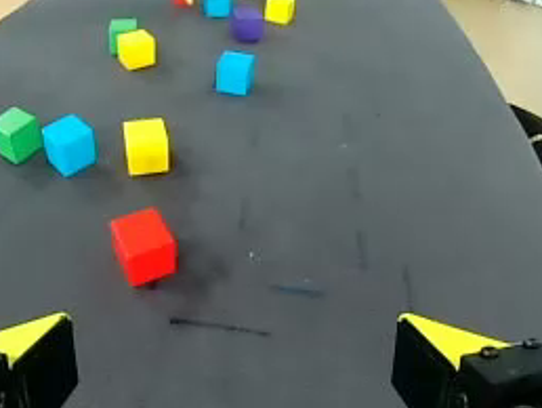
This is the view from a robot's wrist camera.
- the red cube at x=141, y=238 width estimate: 3.4 centimeters
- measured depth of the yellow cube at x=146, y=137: 31.7 centimeters
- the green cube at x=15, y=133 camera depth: 30.9 centimeters
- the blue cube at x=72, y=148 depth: 30.9 centimeters
